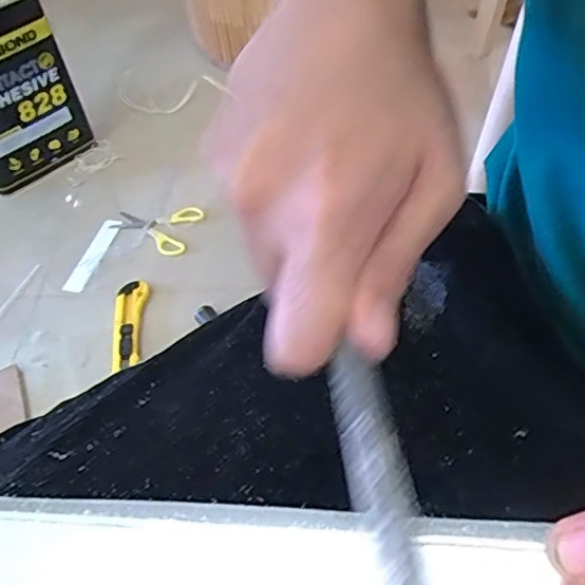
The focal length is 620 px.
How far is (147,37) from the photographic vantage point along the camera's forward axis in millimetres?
1336

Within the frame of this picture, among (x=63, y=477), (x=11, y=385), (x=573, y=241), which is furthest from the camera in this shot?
(x=11, y=385)

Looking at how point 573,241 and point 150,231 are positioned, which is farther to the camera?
point 150,231

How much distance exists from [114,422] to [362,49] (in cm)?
15.2

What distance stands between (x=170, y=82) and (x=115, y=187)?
0.621m

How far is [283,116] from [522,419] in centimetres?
21.4

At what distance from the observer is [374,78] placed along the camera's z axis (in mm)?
179

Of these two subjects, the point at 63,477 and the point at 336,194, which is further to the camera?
the point at 63,477

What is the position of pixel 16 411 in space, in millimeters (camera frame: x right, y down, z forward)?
(-288, 123, 651)

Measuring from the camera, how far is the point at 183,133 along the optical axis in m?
0.982

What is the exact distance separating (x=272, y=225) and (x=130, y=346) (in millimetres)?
549

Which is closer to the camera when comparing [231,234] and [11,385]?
[11,385]

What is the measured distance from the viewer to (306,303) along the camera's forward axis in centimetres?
16.9

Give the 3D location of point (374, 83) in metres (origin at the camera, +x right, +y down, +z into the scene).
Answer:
(0.024, -0.061, 0.178)

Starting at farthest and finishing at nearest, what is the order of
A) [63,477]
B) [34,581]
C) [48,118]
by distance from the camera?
1. [48,118]
2. [63,477]
3. [34,581]

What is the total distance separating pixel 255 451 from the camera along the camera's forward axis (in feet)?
0.743

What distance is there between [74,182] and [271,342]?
812mm

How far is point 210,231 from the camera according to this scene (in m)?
0.803

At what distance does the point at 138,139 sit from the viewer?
0.975m

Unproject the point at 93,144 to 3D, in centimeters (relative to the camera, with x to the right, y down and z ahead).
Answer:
(-30.9, -23.0, 95.1)

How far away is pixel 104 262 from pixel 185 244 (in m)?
0.104

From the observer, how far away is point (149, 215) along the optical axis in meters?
0.846

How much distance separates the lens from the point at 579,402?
30.9 cm
